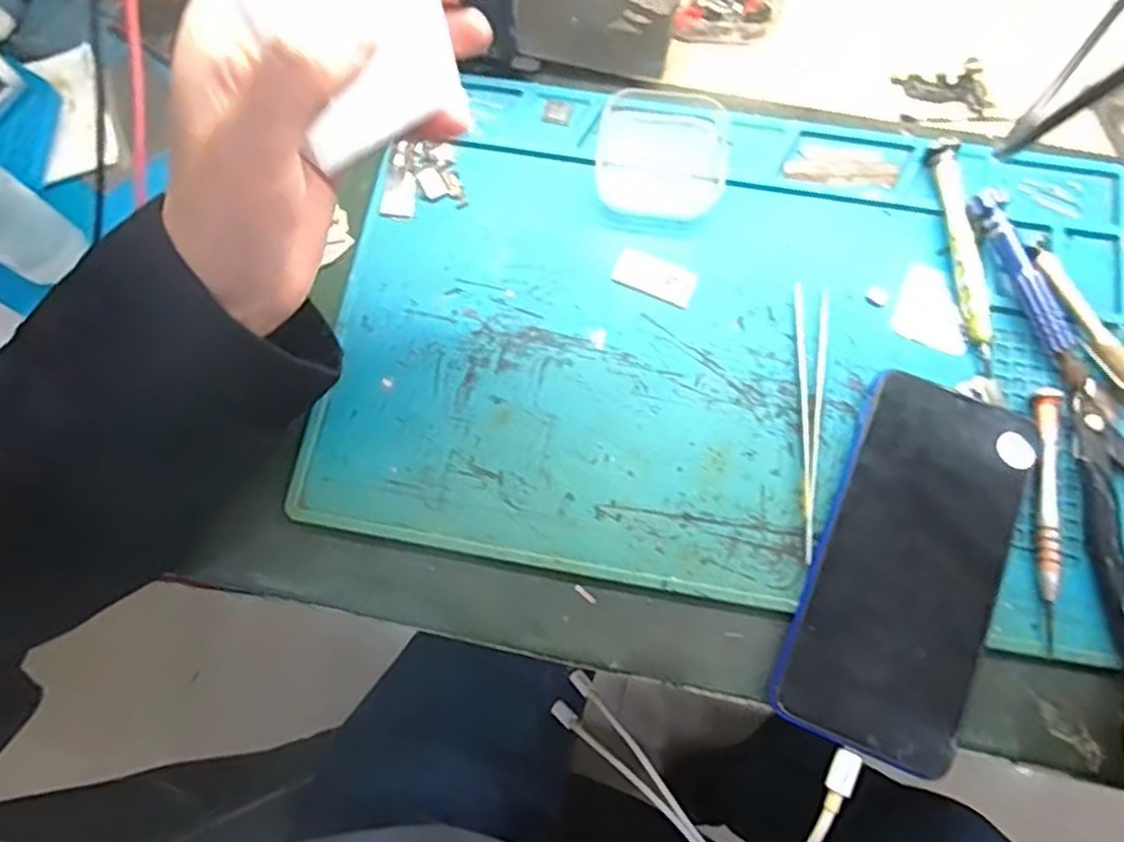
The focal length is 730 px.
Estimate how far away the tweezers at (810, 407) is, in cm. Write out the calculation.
Edges: (804, 295), (802, 551)
Physical size parallel to the image plane ≈ 12.0 cm
Size in pixels = √((804 − 802)² + (551 − 295)²) = 256 px
Distance from the camera = focal length × physical size / size in pixels = 730 × 12.0 / 256 = 34.2 cm
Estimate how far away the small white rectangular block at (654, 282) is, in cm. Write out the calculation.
Edges: (616, 262), (694, 293)
Physical size parallel to the image plane ≈ 4.2 cm
Size in pixels = √((694 − 616)² + (293 − 262)²) = 84 px
Distance from the camera = focal length × physical size / size in pixels = 730 × 4.2 / 84 = 36.5 cm
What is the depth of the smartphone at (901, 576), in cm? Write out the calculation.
Edges: (970, 398), (853, 751)
Physical size parallel to the image plane ≈ 16.3 cm
Size in pixels = √((970 − 853)² + (751 − 398)²) = 372 px
Distance from the camera = focal length × physical size / size in pixels = 730 × 16.3 / 372 = 32.0 cm
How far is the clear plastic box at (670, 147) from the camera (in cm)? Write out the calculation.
Edges: (594, 153), (730, 153)
Physical size parallel to the image plane ≈ 6.9 cm
Size in pixels = 730 − 594 = 136 px
Distance from the camera = focal length × physical size / size in pixels = 730 × 6.9 / 136 = 37.0 cm
